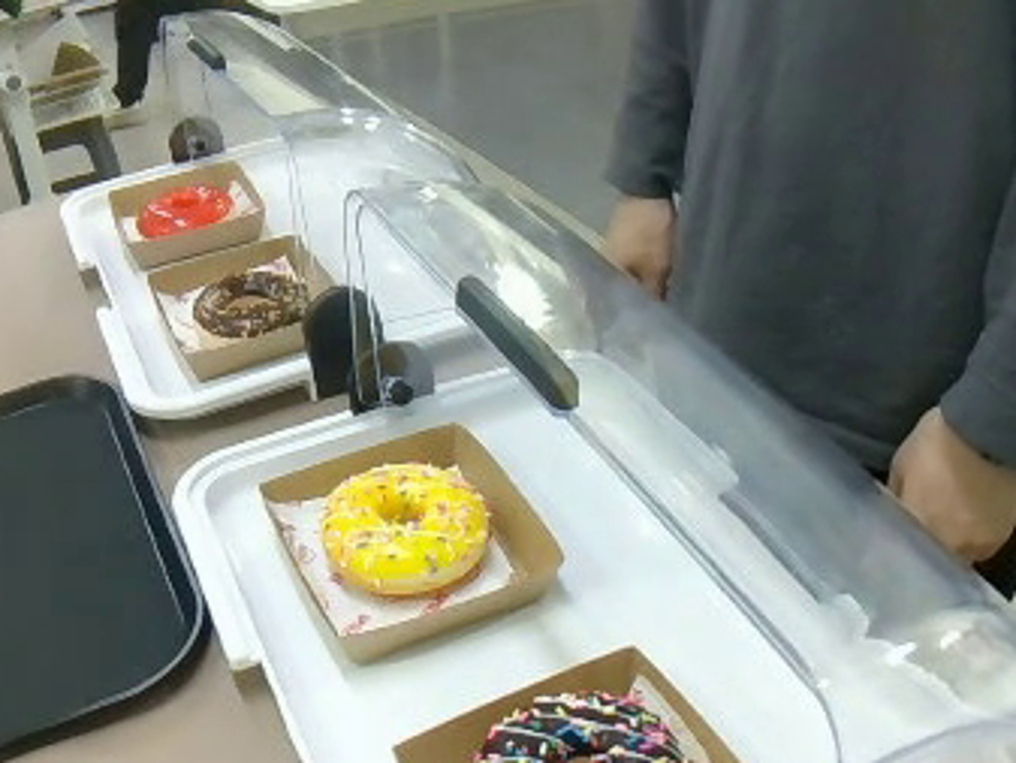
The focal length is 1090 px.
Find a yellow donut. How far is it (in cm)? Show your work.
Location: (408, 532)
Endpoints: (324, 530), (486, 530)
Apparent size = 486 - 324 = 162 px
True size ≈ 8.9 cm
Depth = focal length × true size / apparent size = 1090 × 8.9 / 162 = 59.9 cm
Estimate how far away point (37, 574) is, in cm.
63.2
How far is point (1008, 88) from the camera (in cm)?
48.2
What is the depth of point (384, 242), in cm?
61.9
